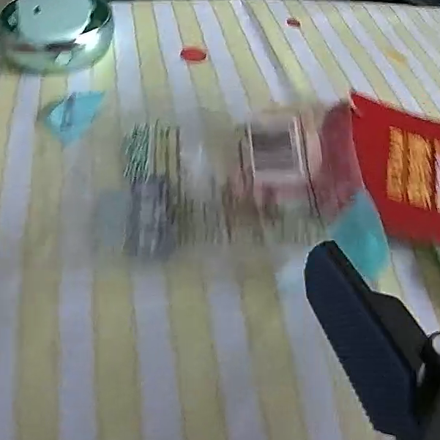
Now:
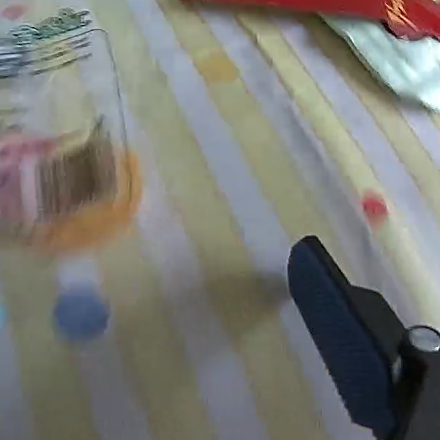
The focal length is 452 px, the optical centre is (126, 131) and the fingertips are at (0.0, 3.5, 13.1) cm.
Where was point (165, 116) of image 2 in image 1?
[274, 343]
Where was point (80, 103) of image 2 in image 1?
[198, 318]
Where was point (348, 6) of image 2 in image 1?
out of view
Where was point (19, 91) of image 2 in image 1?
[137, 278]
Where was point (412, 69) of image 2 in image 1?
out of view
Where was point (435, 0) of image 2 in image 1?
out of view
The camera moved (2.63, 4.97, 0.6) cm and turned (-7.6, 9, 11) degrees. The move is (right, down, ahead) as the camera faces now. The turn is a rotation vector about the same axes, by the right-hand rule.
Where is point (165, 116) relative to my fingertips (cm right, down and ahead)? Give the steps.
Match in image 1: (274, 343)
Lens distortion: too large to triangulate
Depth ≈ 15.0 cm
Right of the camera = (x - centre x) * depth / focal length = (165 - 126) * 15.0 / 452 = 1.3 cm
Down from the camera = (y - centre y) * depth / focal length = (116 - 131) * 15.0 / 452 = -0.5 cm
Offset = (right, down, depth) - fingertips = (1.3, -0.5, 15.0) - (0.0, 3.5, 13.1) = (1.3, -4.0, 1.9) cm
Would the fingertips close on that exact spot? no
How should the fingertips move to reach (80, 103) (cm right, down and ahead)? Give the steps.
Match in image 1: (198, 318)
Lens distortion: too large to triangulate
Depth ≈ 15.4 cm
Right of the camera = (x - centre x) * depth / focal length = (80 - 126) * 15.4 / 452 = -1.6 cm
Down from the camera = (y - centre y) * depth / focal length = (103 - 131) * 15.4 / 452 = -1.0 cm
Offset = (right, down, depth) - fingertips = (-1.6, -1.0, 15.4) - (0.0, 3.5, 13.1) = (-1.6, -4.5, 2.3) cm
Would the fingertips close on that exact spot? no
